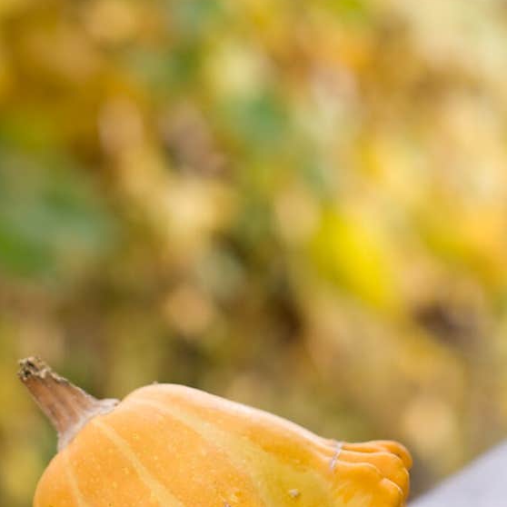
(1) Looking at this photo, what's the depth of the dried stem?
Solution: Around 49.2 cm.
(2) If you stretched a string from the dried stem at (60, 400) straight to the surface at (126, 503), how long would it be?
Solution: Roughly 3.9 cm.
(3) The surface at (101, 453) — depth?
Solution: 47.1 cm, roughly.
(4) how about the surface at (293, 479), is it farther than 27 cm from the camera
(Y/N)
Solution: Y
(5) Check whether the distance from the camera to the surface at (213, 427) exceeds 24 cm. (Y/N)
Solution: Y
(6) distance from camera to the surface at (126, 503)?
Solution: The camera is 46.3 cm from the surface at (126, 503).
